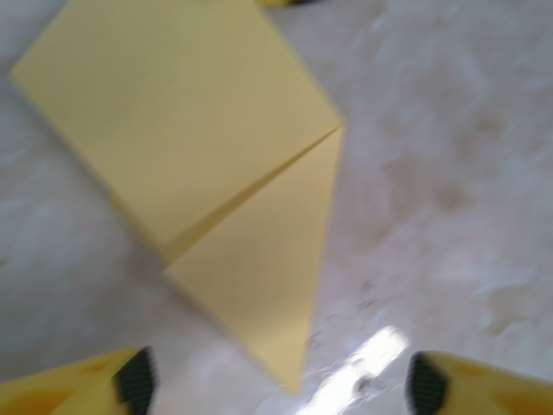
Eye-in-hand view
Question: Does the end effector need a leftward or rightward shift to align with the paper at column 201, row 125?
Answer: Left

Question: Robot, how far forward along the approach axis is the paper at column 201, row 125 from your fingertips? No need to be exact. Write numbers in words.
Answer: Eight centimetres

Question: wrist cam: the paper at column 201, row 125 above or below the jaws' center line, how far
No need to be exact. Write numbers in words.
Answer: Four centimetres up

